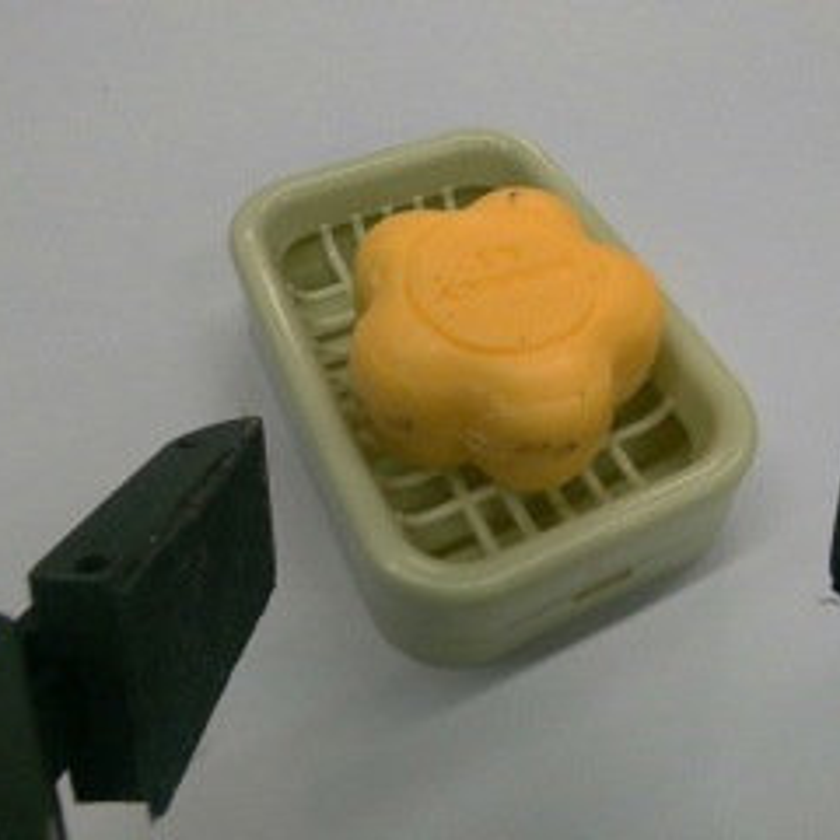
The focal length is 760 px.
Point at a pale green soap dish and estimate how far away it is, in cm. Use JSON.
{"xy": [453, 603], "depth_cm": 13.5}
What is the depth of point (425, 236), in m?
0.152
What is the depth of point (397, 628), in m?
0.149
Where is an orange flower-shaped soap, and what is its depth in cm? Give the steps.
Position in the image: (512, 309)
Edge pixels: (356, 332), (656, 344)
Span in the image = sqrt((656 - 356)^2 + (344 - 332)^2) = 300 px
True span ≈ 5.9 cm
Distance from the camera = focal length * true span / span in the image = 760 * 5.9 / 300 = 14.9 cm
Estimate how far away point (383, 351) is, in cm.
13.9
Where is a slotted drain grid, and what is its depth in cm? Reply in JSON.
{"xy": [463, 519], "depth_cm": 15.7}
